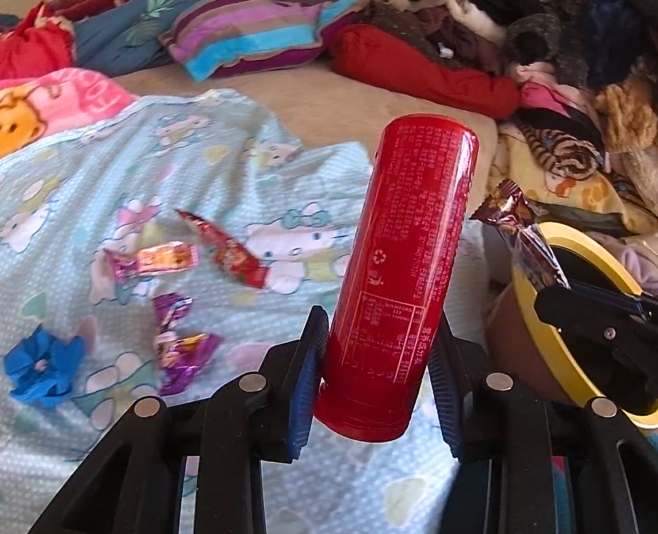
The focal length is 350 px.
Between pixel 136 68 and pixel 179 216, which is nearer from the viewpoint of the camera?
pixel 179 216

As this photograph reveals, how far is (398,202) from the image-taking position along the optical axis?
0.296 ft

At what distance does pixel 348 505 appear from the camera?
174 mm

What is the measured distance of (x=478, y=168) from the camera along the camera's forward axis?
1.931 ft

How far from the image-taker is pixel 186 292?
26.8cm

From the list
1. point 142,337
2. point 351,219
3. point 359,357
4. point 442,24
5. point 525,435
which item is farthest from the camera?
point 442,24

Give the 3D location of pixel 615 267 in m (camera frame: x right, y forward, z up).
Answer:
(0.378, 0.360, -0.010)

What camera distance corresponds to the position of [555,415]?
6.3 centimetres

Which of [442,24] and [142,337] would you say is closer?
[142,337]

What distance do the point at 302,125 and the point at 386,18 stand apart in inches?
18.61

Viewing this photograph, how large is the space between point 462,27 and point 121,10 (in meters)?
0.899

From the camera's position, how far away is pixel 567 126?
72.3cm

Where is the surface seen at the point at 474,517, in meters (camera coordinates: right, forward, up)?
(0.091, 0.182, -0.175)

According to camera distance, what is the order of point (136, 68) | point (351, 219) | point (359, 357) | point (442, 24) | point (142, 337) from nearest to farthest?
point (359, 357) → point (142, 337) → point (351, 219) → point (136, 68) → point (442, 24)

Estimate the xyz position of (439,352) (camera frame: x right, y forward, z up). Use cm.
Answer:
(3.0, 9.1, -2.4)

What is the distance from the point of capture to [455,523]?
0.186 meters

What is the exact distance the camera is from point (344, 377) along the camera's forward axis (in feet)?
0.309

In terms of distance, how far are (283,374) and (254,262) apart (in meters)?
0.188

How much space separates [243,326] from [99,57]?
0.731 meters

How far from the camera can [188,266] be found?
28.0 centimetres

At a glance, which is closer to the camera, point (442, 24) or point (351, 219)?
point (351, 219)

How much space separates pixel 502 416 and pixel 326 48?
3.118 feet

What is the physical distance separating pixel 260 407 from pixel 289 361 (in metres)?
0.017
